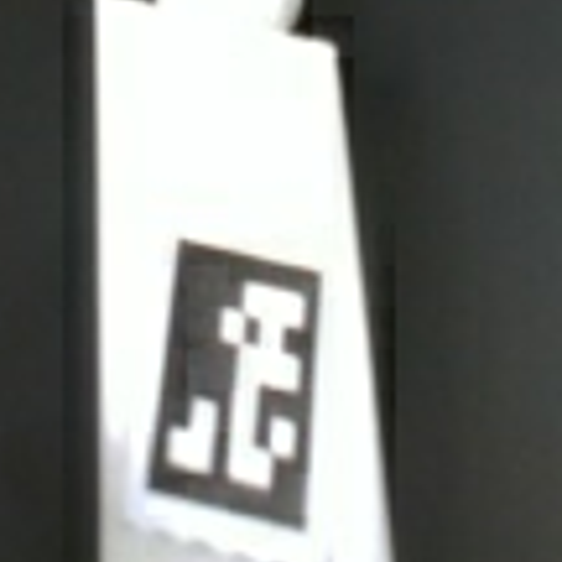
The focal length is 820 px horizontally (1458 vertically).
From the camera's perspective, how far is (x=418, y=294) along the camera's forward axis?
0.486ft

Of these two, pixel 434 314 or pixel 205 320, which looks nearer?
pixel 205 320

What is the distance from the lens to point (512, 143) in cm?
15.7

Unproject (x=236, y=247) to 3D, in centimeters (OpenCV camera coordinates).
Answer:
(-0.6, -0.3, 11.0)

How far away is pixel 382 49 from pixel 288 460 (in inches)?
2.83

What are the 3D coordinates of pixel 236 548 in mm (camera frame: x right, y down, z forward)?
(-5, 18, 100)

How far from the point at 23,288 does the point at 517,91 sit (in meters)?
0.095

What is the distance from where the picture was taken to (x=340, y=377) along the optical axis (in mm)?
106

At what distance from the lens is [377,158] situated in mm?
154

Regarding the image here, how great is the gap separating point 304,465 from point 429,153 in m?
0.064

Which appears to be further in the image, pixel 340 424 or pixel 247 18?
pixel 247 18

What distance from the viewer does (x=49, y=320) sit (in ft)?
0.466

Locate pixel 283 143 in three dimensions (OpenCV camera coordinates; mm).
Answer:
(0, -11, 115)

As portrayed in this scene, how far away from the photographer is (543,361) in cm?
14.6

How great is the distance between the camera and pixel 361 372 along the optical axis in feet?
0.349

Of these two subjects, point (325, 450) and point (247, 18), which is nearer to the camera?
point (325, 450)

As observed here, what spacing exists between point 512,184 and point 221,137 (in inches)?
2.57

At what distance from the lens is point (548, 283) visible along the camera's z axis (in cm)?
15.0

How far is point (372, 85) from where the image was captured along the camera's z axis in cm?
15.9

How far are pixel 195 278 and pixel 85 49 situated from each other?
0.198 ft

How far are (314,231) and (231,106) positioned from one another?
0.63 inches
